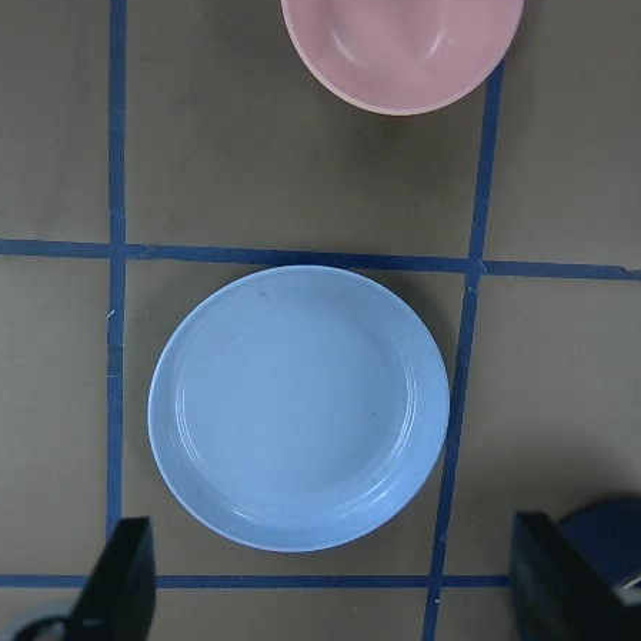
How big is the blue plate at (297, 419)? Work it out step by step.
Real size ≈ 19.9 cm
Edge pixels: (149, 408), (447, 408)
Apparent size = 447 - 149 = 298 px
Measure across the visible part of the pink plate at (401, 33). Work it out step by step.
Real size ≈ 12.5 cm
Edge pixels: (291, 35), (513, 35)
Apparent size = 513 - 291 = 222 px
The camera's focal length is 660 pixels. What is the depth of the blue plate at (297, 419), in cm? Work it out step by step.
Depth = focal length * real size / apparent size = 660 * 19.9 / 298 = 44.1 cm
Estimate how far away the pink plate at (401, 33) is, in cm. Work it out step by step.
Depth = focal length * real size / apparent size = 660 * 12.5 / 222 = 37.2 cm
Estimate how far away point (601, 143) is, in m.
0.444
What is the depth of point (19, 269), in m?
0.430
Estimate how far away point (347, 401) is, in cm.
46.3
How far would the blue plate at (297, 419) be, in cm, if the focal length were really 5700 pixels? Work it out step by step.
Depth = focal length * real size / apparent size = 5700 * 19.9 / 298 = 380.6 cm
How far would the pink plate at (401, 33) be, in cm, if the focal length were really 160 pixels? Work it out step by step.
Depth = focal length * real size / apparent size = 160 * 12.5 / 222 = 9.0 cm
